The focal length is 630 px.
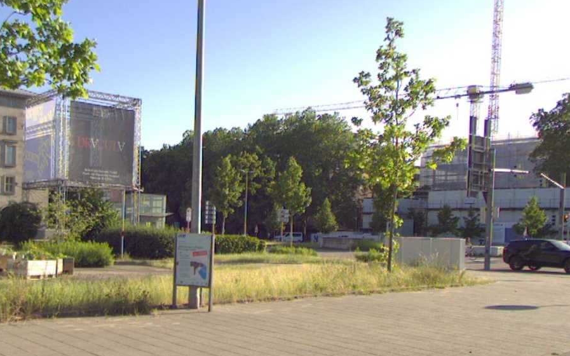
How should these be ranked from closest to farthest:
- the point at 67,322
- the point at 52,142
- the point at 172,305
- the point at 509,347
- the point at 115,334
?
1. the point at 115,334
2. the point at 67,322
3. the point at 509,347
4. the point at 172,305
5. the point at 52,142

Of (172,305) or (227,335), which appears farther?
(172,305)

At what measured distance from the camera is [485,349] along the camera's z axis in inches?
336

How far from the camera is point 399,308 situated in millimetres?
12065

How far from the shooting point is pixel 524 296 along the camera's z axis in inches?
621

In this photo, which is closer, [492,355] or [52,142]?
[492,355]

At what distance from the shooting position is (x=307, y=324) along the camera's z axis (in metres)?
9.41

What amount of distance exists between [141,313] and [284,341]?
2587 millimetres

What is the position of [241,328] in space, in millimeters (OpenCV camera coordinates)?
(-593, 2001, 8684)

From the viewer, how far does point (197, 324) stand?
871cm

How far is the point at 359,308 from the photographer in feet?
38.4

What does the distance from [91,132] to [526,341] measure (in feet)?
94.3

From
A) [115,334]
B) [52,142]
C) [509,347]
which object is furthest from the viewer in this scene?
[52,142]

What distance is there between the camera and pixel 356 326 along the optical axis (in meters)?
9.55

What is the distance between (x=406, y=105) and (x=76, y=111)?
2124 centimetres

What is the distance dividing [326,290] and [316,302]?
1987 millimetres

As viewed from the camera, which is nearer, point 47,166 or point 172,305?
point 172,305

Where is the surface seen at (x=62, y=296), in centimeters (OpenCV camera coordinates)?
(-338, 173, 914)

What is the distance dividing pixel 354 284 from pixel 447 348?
6.99 m

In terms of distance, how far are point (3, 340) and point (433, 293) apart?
10.7 meters

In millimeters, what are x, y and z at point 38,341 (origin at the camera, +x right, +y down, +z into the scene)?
(-2824, 1798, 6793)

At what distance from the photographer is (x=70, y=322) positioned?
8.05 metres

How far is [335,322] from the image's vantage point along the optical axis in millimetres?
9840
